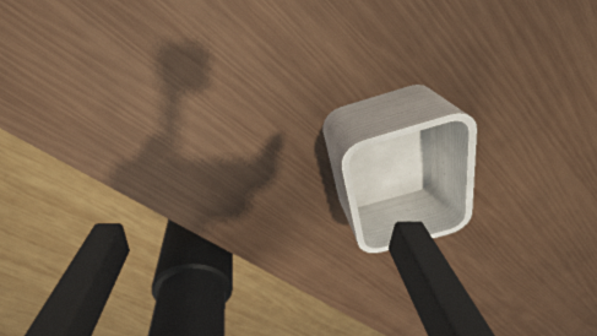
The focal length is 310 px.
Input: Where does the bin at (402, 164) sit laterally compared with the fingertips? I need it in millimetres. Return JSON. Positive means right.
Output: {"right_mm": 139}
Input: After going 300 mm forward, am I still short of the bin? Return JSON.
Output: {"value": false}
